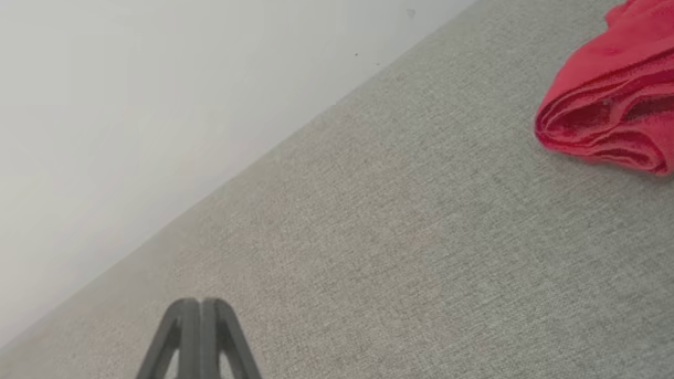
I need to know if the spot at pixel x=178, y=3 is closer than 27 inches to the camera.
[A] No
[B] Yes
[B]
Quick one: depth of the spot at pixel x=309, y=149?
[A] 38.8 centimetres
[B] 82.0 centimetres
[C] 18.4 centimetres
[A]
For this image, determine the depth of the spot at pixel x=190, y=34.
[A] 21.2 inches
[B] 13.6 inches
[A]
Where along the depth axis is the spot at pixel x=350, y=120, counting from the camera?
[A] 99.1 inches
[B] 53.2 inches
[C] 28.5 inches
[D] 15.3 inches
[D]
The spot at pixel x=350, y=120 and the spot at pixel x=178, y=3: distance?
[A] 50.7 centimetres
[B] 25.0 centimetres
[B]
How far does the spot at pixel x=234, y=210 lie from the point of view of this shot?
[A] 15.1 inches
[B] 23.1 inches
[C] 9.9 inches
[A]
